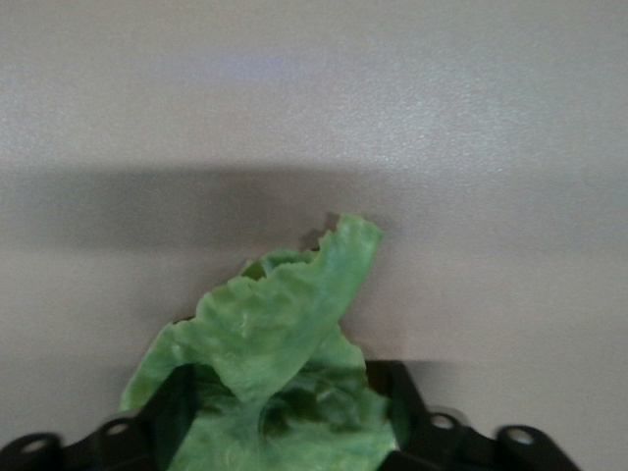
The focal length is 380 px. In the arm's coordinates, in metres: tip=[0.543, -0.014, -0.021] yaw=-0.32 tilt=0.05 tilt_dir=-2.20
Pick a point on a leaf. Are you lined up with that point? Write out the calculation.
Leaf: pixel (276, 343)
Going straight down, the gripper lands at: (291, 375)
Error right in the image: about -0.003 m
Error up in the image: about 0.028 m
Image right, in the arm's axes = (cos(yaw), sin(yaw)) = (cos(-0.32), sin(-0.32)) = (0.949, -0.315)
Image up, in the arm's axes = (-sin(yaw), cos(yaw)) = (0.315, 0.949)
Move = error right * image right + error up * image up = -0.003 * (0.949, -0.315) + 0.028 * (0.315, 0.949) = (0.006, 0.028) m
New position = tip + move = (0.543, -0.014) + (0.006, 0.028) = (0.549, 0.014) m
Distance to move = sqrt(0.006^2 + 0.028^2) = 0.029 m
Lined up (within 0.02 m)? 0.029 >= 0.02, so no
